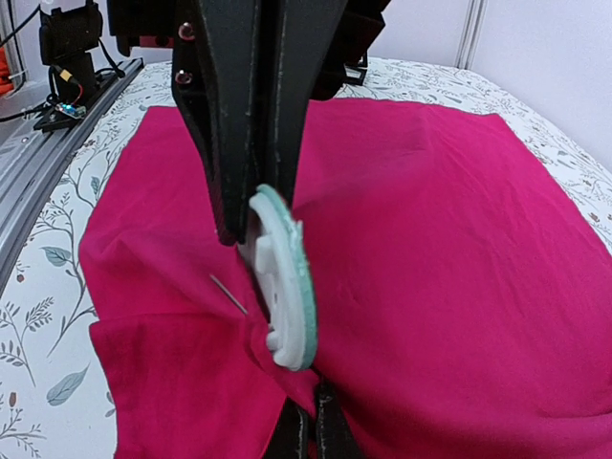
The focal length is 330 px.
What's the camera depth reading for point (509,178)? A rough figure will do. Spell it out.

eleven inches

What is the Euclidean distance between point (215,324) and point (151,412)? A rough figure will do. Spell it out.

two inches

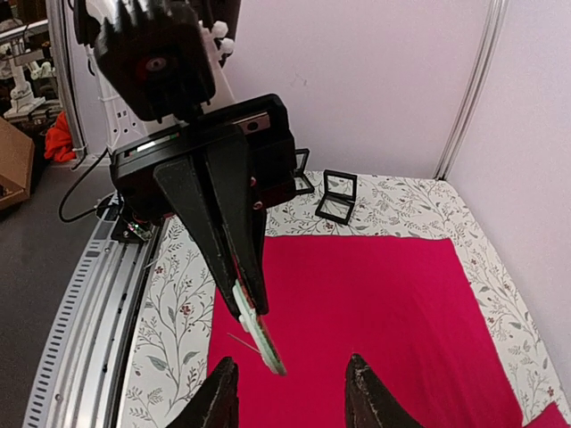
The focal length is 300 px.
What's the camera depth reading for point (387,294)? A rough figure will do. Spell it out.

nineteen inches

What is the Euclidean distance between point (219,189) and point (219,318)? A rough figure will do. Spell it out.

thirteen inches

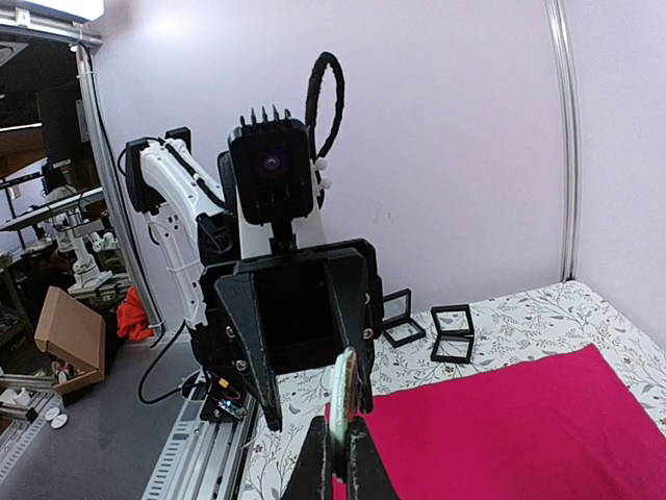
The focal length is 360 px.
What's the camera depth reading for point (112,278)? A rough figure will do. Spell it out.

forty-eight inches

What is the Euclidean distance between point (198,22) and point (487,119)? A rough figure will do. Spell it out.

twenty-four inches

